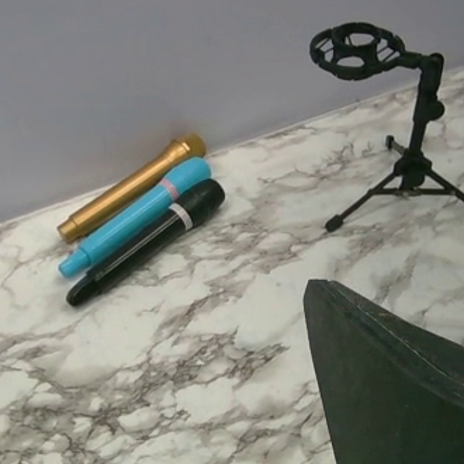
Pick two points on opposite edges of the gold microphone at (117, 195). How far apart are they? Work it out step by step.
Actual size ≈ 22.9 cm
Edges: (60, 235), (200, 139)
Size in pixels = √((200 - 60)² + (235 - 139)²) = 170 px
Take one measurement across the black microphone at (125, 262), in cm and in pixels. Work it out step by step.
Actual size ≈ 23.1 cm
Edges: (75, 305), (220, 185)
Size in pixels = √((220 - 75)² + (305 - 185)²) = 188 px
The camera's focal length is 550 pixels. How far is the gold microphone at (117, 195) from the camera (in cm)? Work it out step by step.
Depth = focal length × actual size / size in pixels = 550 × 22.9 / 170 = 74.1 cm
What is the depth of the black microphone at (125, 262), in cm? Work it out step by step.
Depth = focal length × actual size / size in pixels = 550 × 23.1 / 188 = 67.6 cm
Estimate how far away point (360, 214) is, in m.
0.68
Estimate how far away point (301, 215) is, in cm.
69.3
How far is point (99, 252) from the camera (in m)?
0.65
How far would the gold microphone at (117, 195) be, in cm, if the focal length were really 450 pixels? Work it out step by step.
Depth = focal length × actual size / size in pixels = 450 × 22.9 / 170 = 60.6 cm
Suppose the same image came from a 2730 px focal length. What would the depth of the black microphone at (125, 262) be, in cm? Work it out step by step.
Depth = focal length × actual size / size in pixels = 2730 × 23.1 / 188 = 335.4 cm
